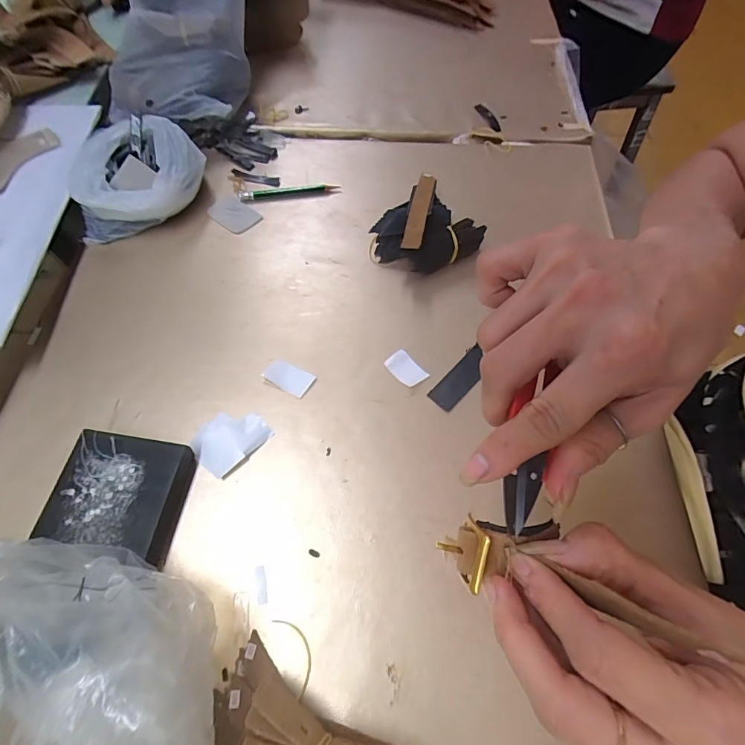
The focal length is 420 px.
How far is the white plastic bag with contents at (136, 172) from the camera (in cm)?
42.5
